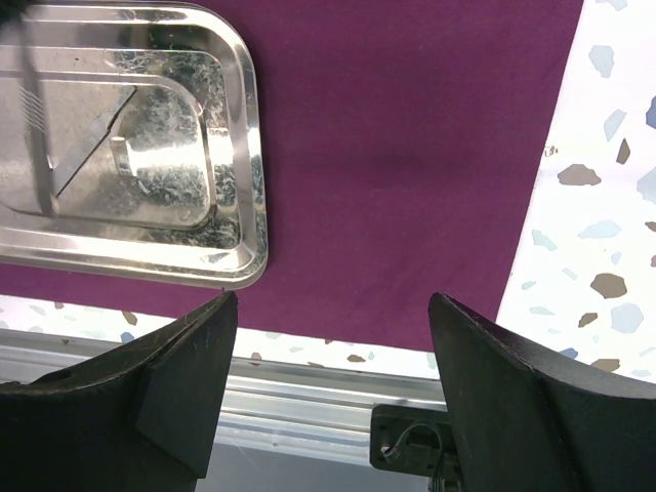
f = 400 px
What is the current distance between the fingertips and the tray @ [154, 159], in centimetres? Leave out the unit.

16.0

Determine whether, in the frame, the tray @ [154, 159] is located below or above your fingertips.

above

